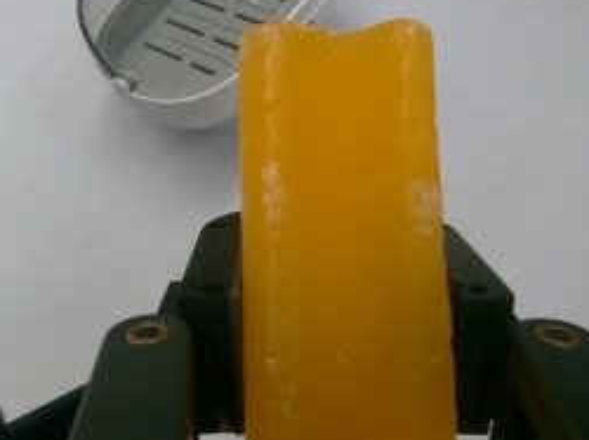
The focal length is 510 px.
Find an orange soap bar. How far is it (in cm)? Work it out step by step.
Pixel: (340, 278)
Edge pixels: (243, 288), (446, 284)
Size in the image = √((446 - 243)² + (288 - 284)²) = 203 px
Actual size ≈ 3.2 cm
Distance from the camera = focal length × actual size / size in the image = 510 × 3.2 / 203 = 8.0 cm
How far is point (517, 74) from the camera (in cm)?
27.1
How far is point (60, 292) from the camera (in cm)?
24.1
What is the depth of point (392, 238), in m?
0.081
